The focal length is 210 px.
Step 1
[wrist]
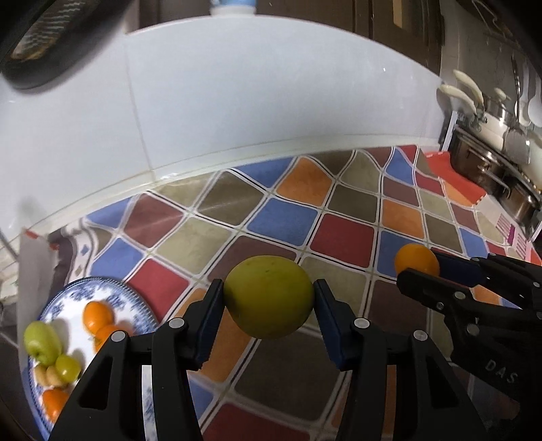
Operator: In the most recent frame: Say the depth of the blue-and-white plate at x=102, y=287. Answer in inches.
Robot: 6.4 inches.
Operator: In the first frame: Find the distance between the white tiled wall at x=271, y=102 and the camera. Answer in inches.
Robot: 9.4 inches.
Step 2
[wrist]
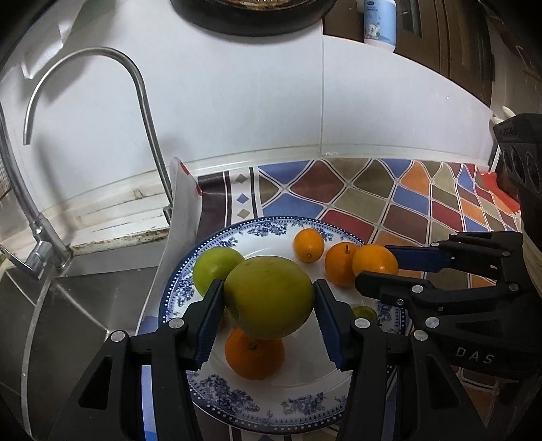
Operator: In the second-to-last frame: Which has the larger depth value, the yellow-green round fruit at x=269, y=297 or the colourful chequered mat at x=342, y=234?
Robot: The colourful chequered mat.
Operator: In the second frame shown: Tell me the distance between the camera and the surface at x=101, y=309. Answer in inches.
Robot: 7.5 inches.
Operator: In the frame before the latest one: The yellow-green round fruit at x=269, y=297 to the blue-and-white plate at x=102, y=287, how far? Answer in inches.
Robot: 7.5 inches.
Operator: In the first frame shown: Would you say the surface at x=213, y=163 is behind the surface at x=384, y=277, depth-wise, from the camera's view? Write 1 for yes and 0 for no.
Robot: 1
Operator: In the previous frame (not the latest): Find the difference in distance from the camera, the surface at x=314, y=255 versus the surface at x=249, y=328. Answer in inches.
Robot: 4.2 inches.
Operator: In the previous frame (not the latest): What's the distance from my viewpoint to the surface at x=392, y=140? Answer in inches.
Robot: 13.9 inches.
